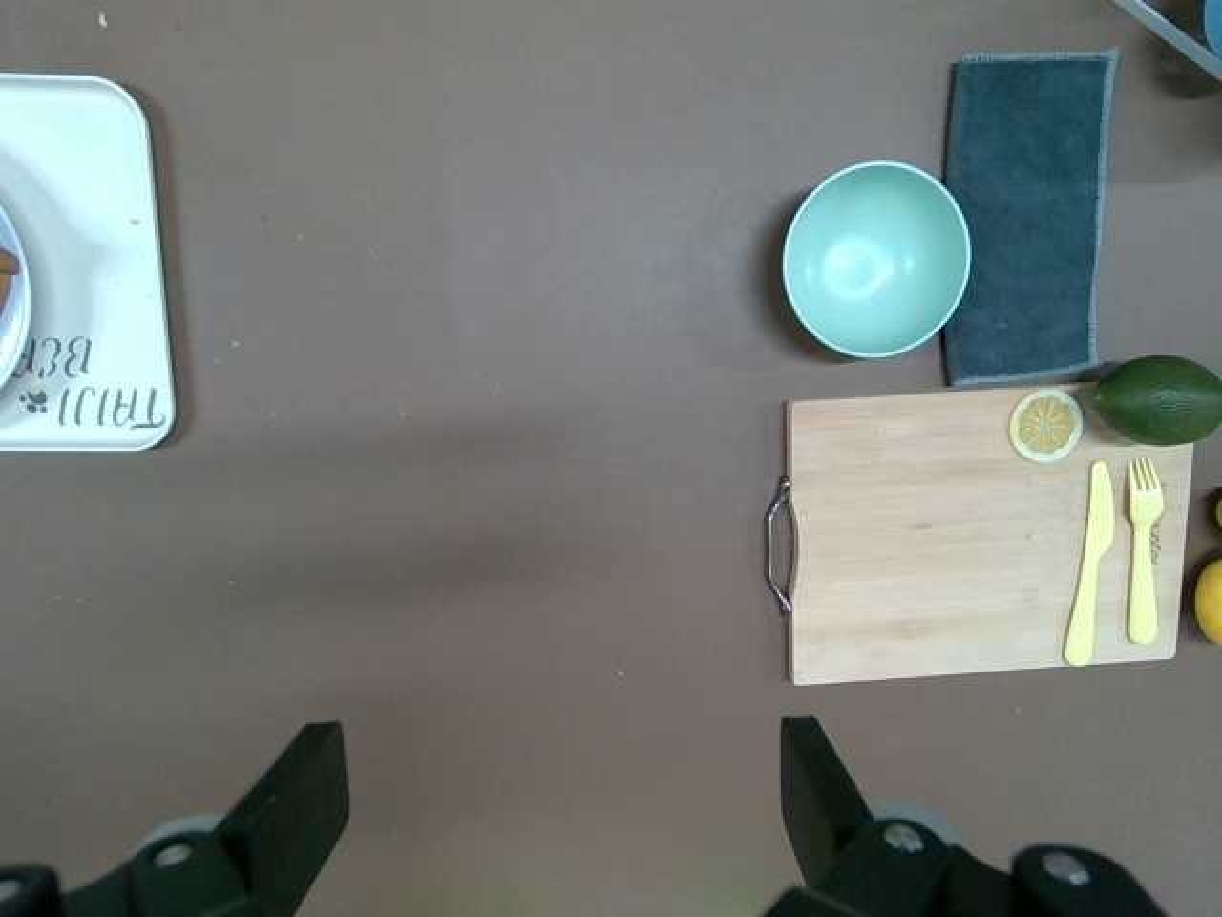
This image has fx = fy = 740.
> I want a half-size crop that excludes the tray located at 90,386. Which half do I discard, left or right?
left
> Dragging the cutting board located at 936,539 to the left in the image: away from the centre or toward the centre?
toward the centre
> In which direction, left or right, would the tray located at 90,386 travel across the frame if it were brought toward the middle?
right
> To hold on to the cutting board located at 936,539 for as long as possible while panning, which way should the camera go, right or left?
right
